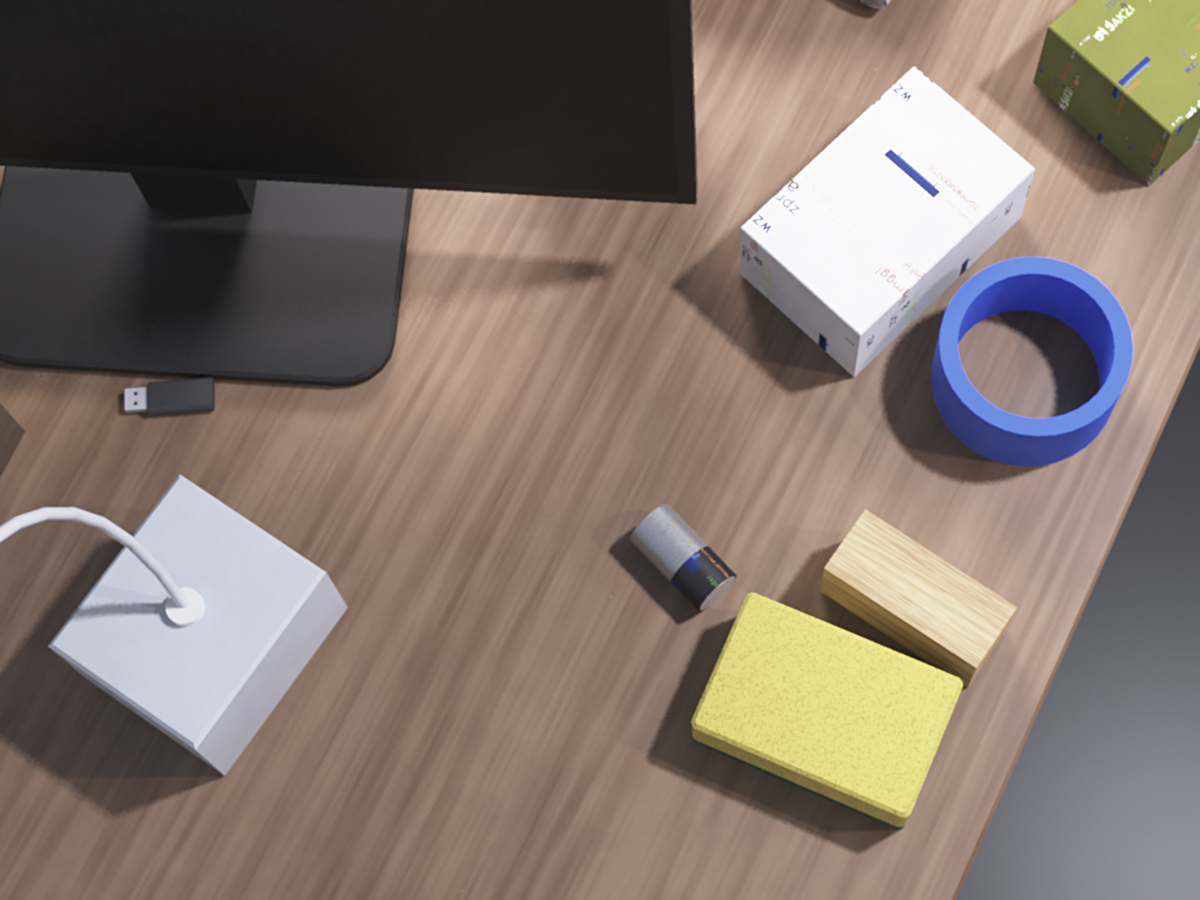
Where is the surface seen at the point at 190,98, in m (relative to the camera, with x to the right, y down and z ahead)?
(-0.189, -0.163, 1.062)

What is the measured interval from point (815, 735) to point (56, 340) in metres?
0.443

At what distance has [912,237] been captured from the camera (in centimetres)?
113.0

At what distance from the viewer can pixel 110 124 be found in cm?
109.6

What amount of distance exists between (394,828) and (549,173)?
32.5 cm

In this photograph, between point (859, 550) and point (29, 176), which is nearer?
point (859, 550)

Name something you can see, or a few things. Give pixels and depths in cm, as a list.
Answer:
- plug (172, 397): 118.0 cm
- sponge (825, 710): 108.0 cm

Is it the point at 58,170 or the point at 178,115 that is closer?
the point at 178,115

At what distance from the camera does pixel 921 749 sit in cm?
107.2

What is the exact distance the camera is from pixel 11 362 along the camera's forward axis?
119.3 cm

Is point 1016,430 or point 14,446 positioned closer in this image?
point 1016,430

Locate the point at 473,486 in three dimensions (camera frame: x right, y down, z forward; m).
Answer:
(-0.064, 0.019, 1.164)

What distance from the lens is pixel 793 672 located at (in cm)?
108.6

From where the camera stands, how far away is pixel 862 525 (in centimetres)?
110.2

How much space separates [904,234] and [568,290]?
0.180 m

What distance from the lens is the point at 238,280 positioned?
1196 millimetres

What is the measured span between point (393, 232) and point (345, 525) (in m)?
0.158

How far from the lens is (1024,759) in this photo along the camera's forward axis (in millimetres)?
2013
